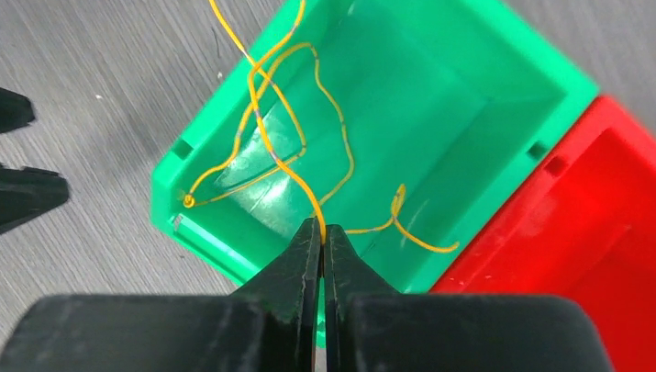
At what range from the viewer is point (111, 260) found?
9.77 inches

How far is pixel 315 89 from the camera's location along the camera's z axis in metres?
0.231

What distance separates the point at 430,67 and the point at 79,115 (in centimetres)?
20.9

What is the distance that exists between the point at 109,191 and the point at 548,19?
281 mm

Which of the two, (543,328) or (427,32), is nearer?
(543,328)

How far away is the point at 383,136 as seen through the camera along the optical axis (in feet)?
0.773

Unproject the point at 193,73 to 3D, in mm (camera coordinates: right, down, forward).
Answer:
(-79, -66, 231)

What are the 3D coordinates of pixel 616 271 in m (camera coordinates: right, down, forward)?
(0.178, 0.053, 0.241)

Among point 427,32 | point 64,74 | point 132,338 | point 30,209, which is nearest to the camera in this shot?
point 132,338

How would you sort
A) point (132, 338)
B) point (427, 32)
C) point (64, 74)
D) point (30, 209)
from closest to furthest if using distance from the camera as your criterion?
point (132, 338), point (30, 209), point (427, 32), point (64, 74)

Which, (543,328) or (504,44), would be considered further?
(504,44)

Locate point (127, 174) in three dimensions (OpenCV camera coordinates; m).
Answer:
(-0.122, -0.007, 0.240)

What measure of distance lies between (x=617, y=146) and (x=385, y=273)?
0.118m

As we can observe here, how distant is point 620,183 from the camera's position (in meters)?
0.210

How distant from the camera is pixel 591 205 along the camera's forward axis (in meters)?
0.243

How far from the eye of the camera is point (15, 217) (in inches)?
5.56

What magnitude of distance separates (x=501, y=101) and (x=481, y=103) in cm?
1.8

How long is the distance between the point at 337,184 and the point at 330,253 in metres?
0.135

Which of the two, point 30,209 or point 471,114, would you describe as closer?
point 30,209

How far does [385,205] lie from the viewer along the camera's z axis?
0.242 metres

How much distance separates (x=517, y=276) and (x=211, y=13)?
0.245m

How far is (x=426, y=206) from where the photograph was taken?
0.210 m

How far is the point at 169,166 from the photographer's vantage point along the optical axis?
6.34 inches
